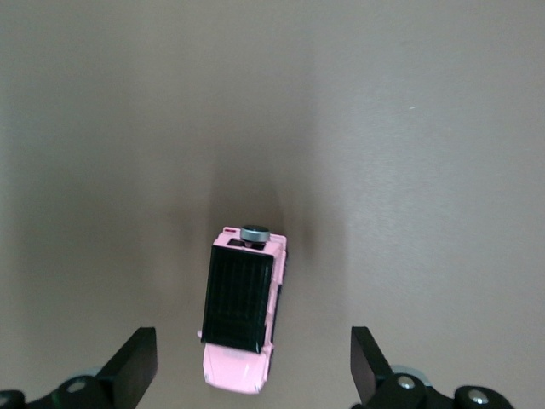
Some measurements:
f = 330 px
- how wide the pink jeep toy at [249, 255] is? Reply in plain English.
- About 5.2 cm across.
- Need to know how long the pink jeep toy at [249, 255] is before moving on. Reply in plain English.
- It measures roughly 12.5 cm.
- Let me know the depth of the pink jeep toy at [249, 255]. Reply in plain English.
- Roughly 21.9 cm from the viewpoint.
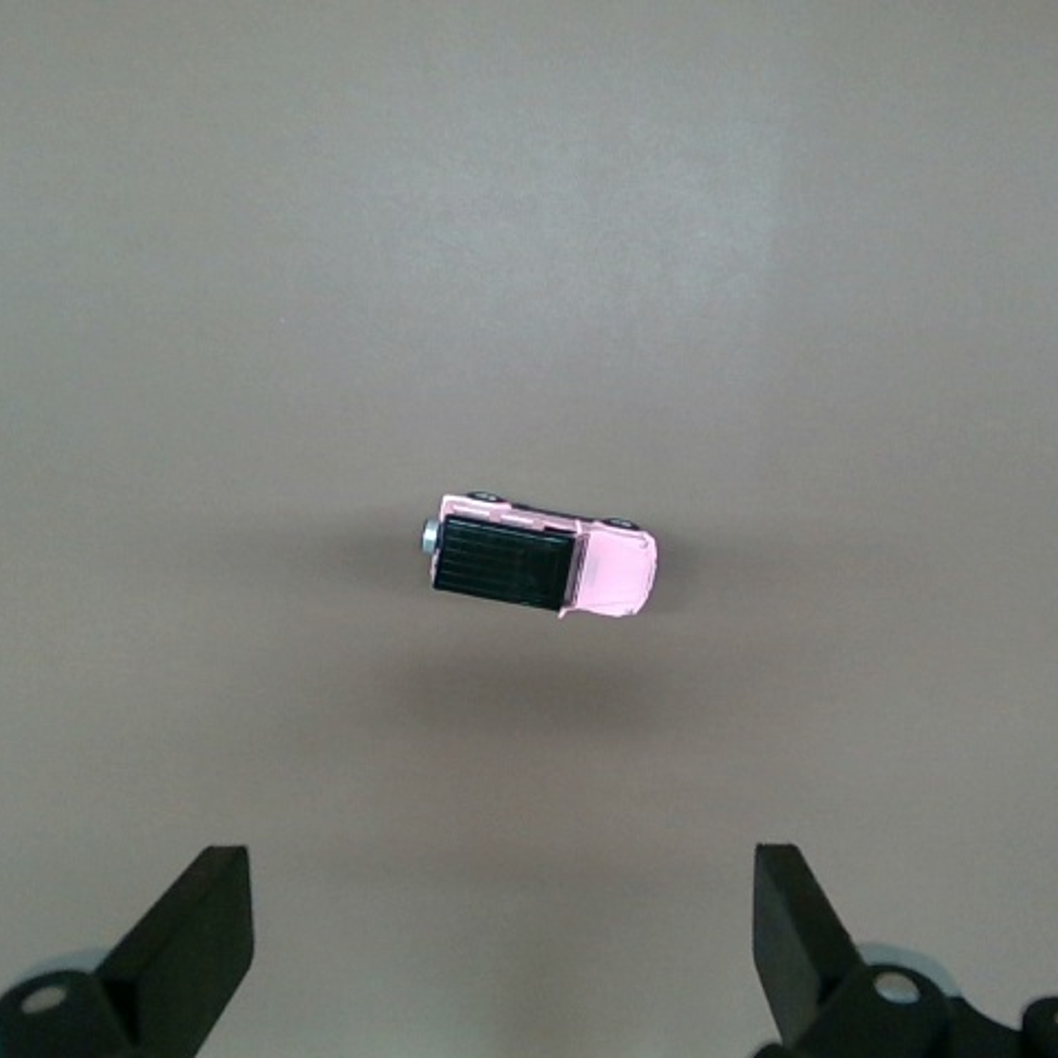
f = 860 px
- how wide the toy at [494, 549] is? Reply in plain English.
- About 5.2 cm across.
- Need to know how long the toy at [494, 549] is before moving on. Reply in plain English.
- It measures roughly 12.8 cm.
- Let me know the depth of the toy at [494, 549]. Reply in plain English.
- Roughly 45.6 cm from the viewpoint.
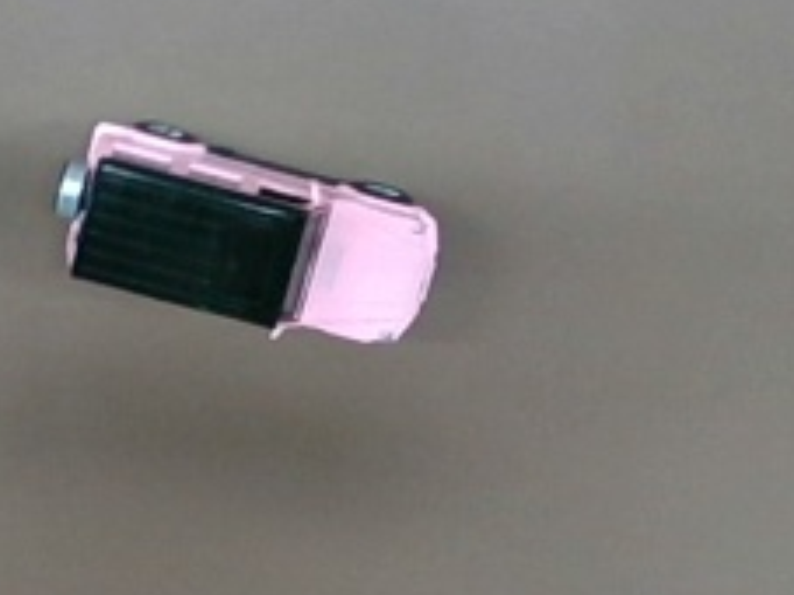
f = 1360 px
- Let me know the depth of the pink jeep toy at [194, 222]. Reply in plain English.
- Roughly 44.2 cm from the viewpoint.
